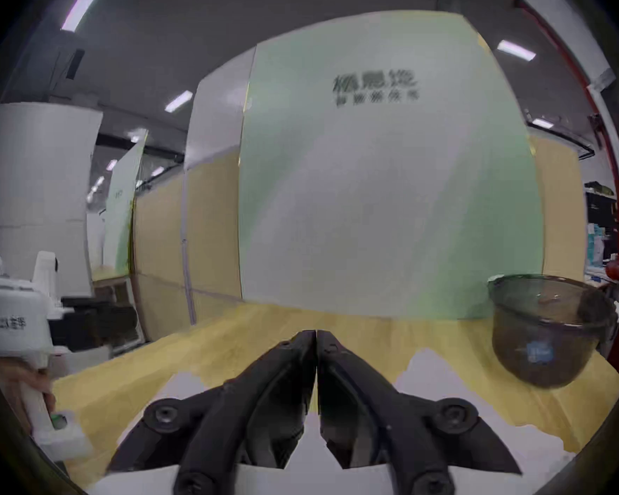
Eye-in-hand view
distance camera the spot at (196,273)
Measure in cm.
86.6 cm
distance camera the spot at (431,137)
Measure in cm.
48.2 cm
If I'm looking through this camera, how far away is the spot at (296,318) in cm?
59.4 cm
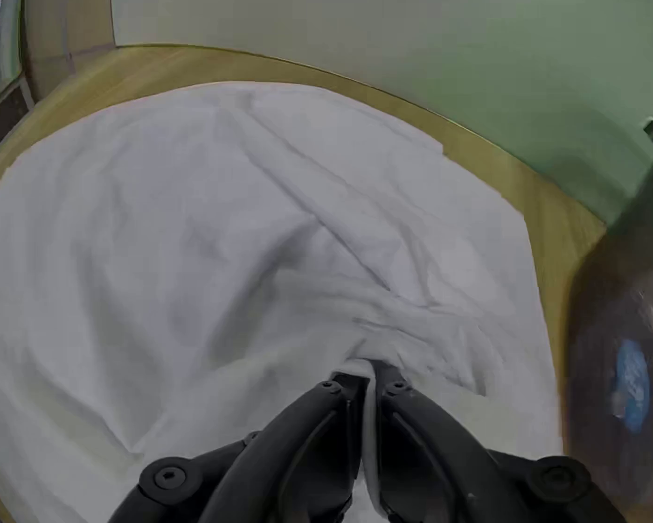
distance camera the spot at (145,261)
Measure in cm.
14.9 cm
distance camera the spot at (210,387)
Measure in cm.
11.8 cm
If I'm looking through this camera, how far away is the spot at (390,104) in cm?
27.0 cm
